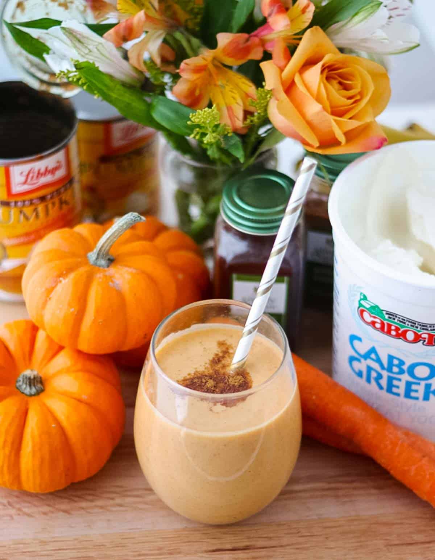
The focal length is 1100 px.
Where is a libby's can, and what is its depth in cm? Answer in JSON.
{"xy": [115, 161], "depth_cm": 72.6}
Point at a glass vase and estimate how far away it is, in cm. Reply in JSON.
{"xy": [197, 190], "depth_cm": 68.4}
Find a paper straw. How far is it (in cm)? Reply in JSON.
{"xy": [274, 261], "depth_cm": 55.3}
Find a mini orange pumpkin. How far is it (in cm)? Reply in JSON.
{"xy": [111, 283], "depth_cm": 61.8}
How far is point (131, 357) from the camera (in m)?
0.66
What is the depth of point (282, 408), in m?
0.55
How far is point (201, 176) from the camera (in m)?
0.68
